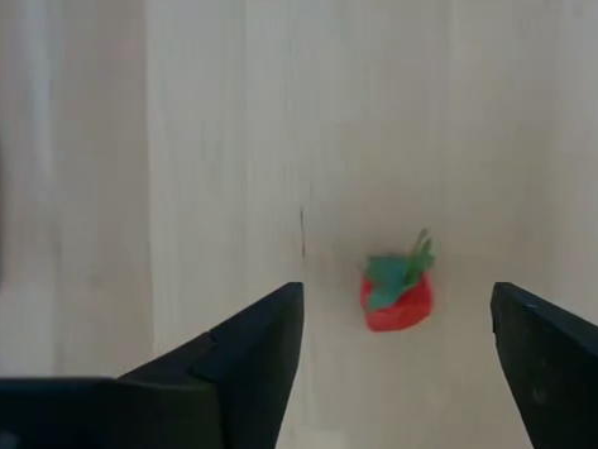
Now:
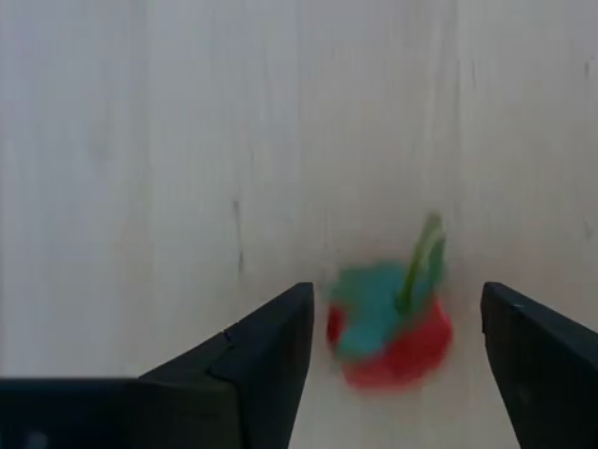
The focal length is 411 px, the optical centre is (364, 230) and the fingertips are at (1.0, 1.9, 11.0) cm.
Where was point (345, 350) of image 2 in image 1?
[371, 307]
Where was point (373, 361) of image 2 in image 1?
[387, 314]
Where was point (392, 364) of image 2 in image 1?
[399, 316]
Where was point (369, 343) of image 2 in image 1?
[385, 303]
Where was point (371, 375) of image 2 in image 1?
[385, 323]
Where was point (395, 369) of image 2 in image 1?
[400, 319]
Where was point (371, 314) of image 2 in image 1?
[387, 284]
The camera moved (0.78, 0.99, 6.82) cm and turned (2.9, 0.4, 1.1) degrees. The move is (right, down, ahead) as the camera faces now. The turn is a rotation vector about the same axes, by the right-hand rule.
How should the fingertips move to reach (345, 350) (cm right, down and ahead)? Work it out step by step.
Same point in image 1: (371, 307)
Lens distortion: small
With the camera's turn undone = (371, 307) rotated by (-2.9, -0.4, -1.1) degrees = (370, 329)
Disparity in x = 370 - 345 = 25 px
Pixels from centre = 370 - 364 = 6 px
Depth = (focal length * move right - pixels from centre * move ahead) / disparity = (411 * 0.78 - 6 * 6.82) / 25 = (320.58 - 40.92) / 25 = 279.66 / 25 = 11.2 cm
Right of the camera = (x - centre x) * depth / focal length = (345 - 364) * 11.2 / 411 = -0.5 cm
Down from the camera = (y - centre y) * depth / focal length = (350 - 230) * 11.2 / 411 = 3.3 cm
Offset = (right, down, depth) - fingertips = (-0.5, 3.3, 11.2) - (1.0, 1.9, 11.0) = (-1.5, 1.4, 0.2) cm
Would closing now pinch that exact spot? maybe
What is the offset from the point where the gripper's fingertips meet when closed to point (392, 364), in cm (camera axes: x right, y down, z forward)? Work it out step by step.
Same point in image 1: (399, 316)
Lens distortion: small
With the camera's turn undone = (399, 316) rotated by (-2.9, -0.4, -1.1) degrees = (398, 337)
Disparity in y = 337 - 364 = -27 px
Pixels from centre = 337 - 230 = 107 px
Depth = (focal length * move down - pixels from centre * move ahead) / disparity = (411 * 0.99 - 107 * 6.82) / (-27) = (406.89 - 729.74) / (-27) = -322.85 / (-27) = 12.0 cm
Right of the camera = (x - centre x) * depth / focal length = (392 - 364) * 12.0 / 411 = 0.8 cm
Down from the camera = (y - centre y) * depth / focal length = (364 - 230) * 12.0 / 411 = 3.9 cm
Offset = (right, down, depth) - fingertips = (0.8, 3.9, 12.0) - (1.0, 1.9, 11.0) = (-0.2, 2.0, 1.0) cm
Would closing now pinch that exact spot? no
